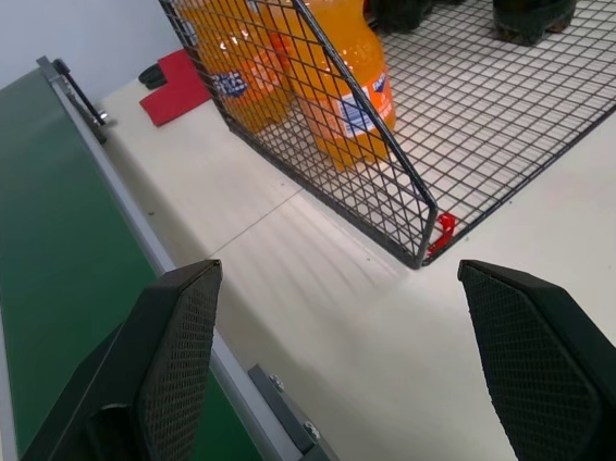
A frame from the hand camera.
Depth reading at the spot at pixel <105, 109>? -> 522mm
What's the camera's distance to the spot at pixel <66, 173>? -> 289mm
What depth would a depth sensor at the camera report for the spot at pixel <126, 266>? -> 202mm
How far away from the viewer does the spot at pixel <261, 228> sit? -> 302mm
Tell me the distance between the camera and the spot at pixel <356, 146>. -> 289mm
